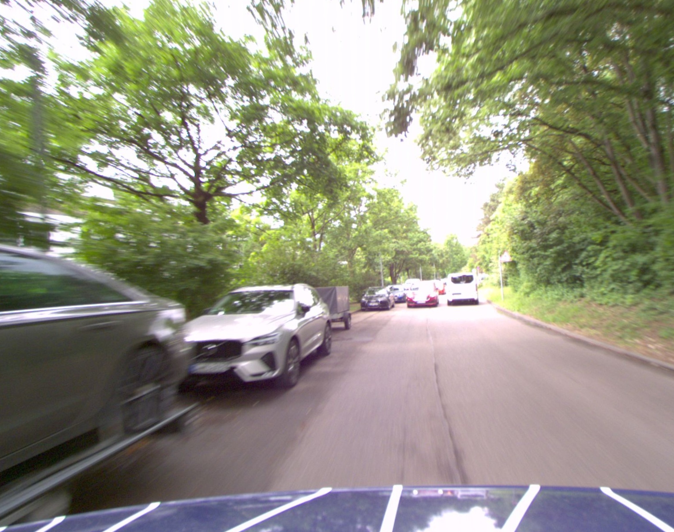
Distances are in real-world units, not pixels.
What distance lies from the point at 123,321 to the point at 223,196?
12.5 metres

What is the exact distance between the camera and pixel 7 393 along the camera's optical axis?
235 centimetres

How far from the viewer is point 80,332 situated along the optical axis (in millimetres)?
3053

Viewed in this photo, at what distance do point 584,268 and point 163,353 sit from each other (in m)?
15.7

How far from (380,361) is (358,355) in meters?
0.99

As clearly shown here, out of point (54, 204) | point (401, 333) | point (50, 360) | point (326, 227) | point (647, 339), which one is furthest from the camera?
point (326, 227)

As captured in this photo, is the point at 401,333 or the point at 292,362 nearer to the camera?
the point at 292,362

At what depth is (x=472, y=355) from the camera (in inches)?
350

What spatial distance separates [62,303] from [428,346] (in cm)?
892

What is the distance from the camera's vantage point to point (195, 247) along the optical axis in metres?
9.09

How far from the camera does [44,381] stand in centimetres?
255

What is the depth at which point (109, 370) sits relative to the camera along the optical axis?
301 centimetres

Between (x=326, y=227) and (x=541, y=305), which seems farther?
(x=326, y=227)

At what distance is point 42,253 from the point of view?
5.67 m

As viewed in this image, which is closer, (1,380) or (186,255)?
(1,380)

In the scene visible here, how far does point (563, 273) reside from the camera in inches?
621

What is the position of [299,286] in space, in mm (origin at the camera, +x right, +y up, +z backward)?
(-1613, -1027, -20689)

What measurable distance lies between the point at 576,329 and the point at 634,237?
3039 millimetres

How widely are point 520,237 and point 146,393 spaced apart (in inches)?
674

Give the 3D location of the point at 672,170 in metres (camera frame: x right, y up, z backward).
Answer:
(10.70, 3.06, -11.48)

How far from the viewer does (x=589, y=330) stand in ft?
32.6

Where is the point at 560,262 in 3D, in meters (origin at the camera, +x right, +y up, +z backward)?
(9.06, 0.13, -15.07)

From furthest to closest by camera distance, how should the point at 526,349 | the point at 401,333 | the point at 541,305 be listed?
the point at 541,305 > the point at 401,333 > the point at 526,349
